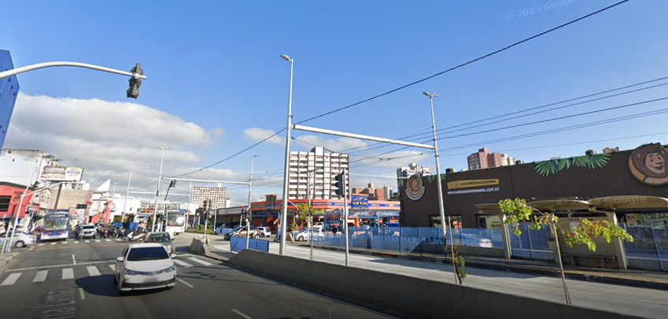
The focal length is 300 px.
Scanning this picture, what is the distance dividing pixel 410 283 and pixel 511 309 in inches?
106

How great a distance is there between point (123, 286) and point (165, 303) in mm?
1812

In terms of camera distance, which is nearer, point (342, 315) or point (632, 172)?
point (342, 315)

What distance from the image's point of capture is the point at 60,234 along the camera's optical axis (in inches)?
1518

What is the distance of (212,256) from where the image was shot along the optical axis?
71.5ft

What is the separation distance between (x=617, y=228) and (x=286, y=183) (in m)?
12.3

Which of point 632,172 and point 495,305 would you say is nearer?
point 495,305

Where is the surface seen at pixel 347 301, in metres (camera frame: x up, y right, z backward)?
(-4.53, 0.43, -9.46)

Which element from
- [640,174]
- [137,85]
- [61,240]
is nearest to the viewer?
[137,85]

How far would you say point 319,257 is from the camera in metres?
22.0

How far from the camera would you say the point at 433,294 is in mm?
7695

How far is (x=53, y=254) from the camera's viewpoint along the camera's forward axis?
22.7 metres

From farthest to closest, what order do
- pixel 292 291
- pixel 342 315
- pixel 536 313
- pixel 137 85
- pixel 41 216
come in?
pixel 41 216, pixel 292 291, pixel 137 85, pixel 342 315, pixel 536 313

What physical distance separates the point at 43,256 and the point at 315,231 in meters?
26.0

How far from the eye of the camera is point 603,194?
77.0ft

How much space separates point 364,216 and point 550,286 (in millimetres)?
43563

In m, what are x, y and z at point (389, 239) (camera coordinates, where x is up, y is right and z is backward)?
(-6.72, 4.68, -24.77)

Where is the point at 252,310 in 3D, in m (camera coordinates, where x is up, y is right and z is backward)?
(-4.12, -2.21, -8.05)

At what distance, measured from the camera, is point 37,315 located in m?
7.64

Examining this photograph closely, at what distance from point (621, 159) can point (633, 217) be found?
507 centimetres

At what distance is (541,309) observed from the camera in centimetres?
570

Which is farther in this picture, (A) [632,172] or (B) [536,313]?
(A) [632,172]

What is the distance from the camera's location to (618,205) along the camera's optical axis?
15.4 metres
